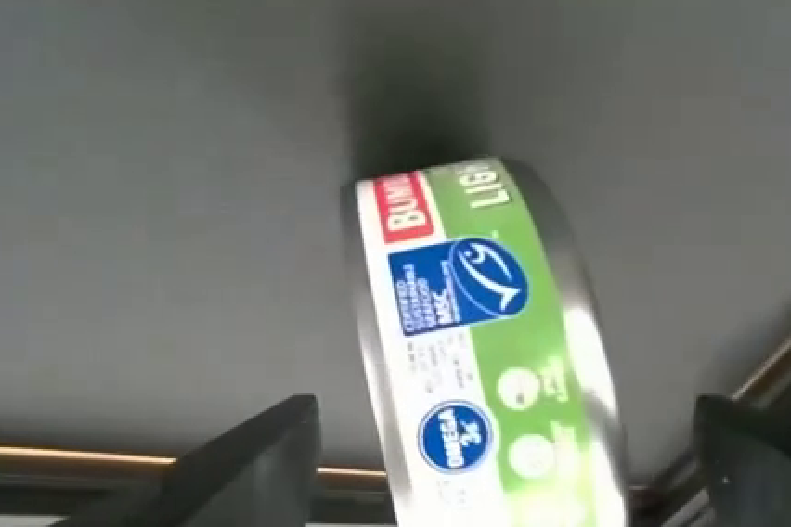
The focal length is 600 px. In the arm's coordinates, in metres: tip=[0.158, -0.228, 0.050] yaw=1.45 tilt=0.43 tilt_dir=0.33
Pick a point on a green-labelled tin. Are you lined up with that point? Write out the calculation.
Green-labelled tin: pixel (491, 379)
Spot straight below the gripper: (503, 417)
Gap right in the image ≈ -0.003 m
Gap up in the image ≈ 0.012 m
Image right, in the arm's axes = (cos(yaw), sin(yaw)) = (cos(1.45), sin(1.45)) = (0.121, 0.993)
Image up, in the arm's axes = (-sin(yaw), cos(yaw)) = (-0.993, 0.121)
Move = gap right * image right + gap up * image up = -0.003 * (0.121, 0.993) + 0.012 * (-0.993, 0.121) = (-0.012, -0.002) m
Target = tip + move = (0.158, -0.228) + (-0.012, -0.002) = (0.146, -0.230) m
Distance to move = sqrt((-0.012)^2 + (-0.002)^2) = 0.012 m
Lined up (within 0.02 m)? 0.012 < 0.02, so yes
